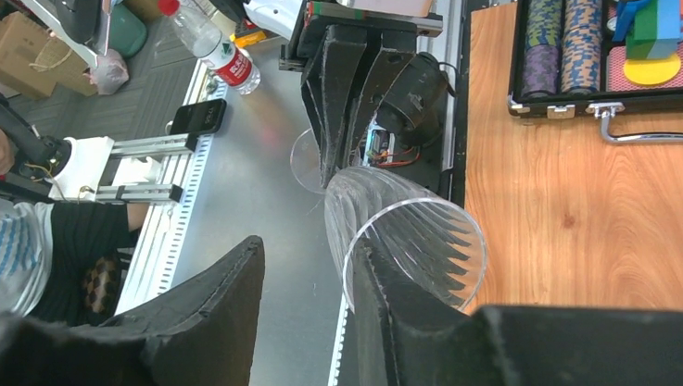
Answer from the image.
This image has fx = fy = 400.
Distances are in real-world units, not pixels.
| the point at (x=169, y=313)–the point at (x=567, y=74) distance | 53.4cm |
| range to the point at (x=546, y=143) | 50.9cm |
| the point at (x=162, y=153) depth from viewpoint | 83.3cm |
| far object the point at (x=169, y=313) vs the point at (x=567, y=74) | the point at (x=567, y=74) |
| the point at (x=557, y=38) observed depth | 51.4cm |
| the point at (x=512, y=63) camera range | 53.6cm |
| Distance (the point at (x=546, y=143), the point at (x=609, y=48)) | 13.2cm |
